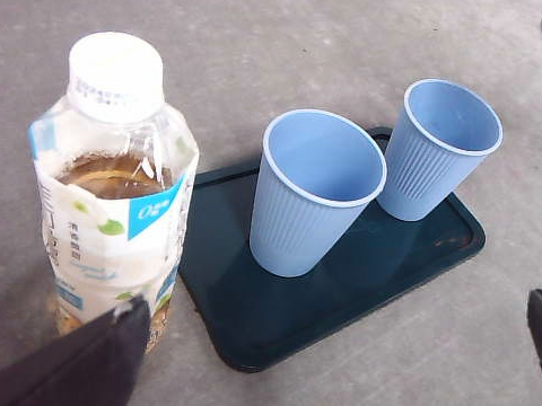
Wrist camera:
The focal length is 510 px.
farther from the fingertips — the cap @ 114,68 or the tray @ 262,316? The tray.
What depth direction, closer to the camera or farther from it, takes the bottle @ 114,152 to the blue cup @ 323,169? Farther.
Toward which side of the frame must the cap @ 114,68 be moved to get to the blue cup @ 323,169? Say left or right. Right.
